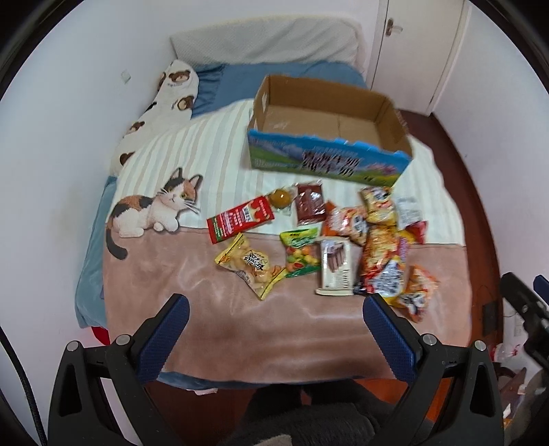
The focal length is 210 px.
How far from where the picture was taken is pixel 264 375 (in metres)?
0.307

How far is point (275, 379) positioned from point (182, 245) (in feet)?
1.047

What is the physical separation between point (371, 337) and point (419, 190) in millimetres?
371

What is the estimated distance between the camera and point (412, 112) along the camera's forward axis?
172.2 centimetres

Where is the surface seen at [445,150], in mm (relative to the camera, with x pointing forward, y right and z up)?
(1502, 1721, 833)

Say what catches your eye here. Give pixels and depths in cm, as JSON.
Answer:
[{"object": "bed", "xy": [144, 309], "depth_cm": 36.1}]

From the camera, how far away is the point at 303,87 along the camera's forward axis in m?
0.464

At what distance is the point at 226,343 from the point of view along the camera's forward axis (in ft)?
1.125

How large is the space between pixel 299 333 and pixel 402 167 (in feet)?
1.276

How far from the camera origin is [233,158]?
18.12 inches

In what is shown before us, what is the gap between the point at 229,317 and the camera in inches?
14.33

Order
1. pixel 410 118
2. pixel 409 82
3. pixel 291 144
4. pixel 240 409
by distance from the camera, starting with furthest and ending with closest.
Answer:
pixel 410 118 > pixel 409 82 > pixel 240 409 > pixel 291 144

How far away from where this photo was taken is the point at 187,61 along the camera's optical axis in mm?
1239

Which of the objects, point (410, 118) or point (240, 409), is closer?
point (240, 409)

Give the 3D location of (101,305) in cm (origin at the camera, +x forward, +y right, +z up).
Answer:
(57.4, -68.1, -28.5)

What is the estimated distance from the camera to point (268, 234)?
0.419 metres

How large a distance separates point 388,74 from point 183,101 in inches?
72.27

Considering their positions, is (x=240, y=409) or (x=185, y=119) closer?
(x=240, y=409)
